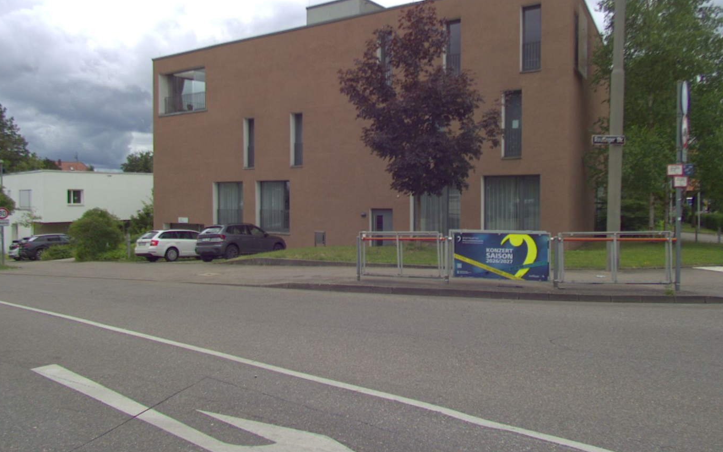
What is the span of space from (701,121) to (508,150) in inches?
260

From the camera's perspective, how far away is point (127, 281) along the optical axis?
1673cm

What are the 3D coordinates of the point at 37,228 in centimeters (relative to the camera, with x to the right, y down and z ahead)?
(-2662, 19, 4213)

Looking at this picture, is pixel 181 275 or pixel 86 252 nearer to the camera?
pixel 181 275

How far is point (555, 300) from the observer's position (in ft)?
31.5

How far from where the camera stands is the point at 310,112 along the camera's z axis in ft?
82.2

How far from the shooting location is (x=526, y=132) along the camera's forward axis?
20112 mm

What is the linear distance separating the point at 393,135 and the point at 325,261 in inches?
191

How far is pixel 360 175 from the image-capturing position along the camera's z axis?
78.1ft

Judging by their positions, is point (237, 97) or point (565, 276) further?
point (237, 97)

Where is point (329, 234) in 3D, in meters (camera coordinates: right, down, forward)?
(-1.52, 0.39, 24.77)

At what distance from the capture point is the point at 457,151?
52.3 feet

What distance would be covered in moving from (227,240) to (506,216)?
36.6 ft

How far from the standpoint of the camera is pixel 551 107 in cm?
1963

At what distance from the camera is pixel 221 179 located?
92.2ft

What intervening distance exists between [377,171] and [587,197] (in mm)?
9273

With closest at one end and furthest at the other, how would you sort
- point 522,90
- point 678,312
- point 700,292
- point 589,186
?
point 678,312, point 700,292, point 522,90, point 589,186

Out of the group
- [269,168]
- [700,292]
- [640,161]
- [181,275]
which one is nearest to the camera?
[700,292]

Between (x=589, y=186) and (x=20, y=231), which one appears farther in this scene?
(x=20, y=231)

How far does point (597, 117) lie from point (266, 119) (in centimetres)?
1644

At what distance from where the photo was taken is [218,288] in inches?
522

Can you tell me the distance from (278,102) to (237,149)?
11.6 feet

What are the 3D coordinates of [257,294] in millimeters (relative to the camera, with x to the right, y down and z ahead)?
(-2280, 1454, 11452)
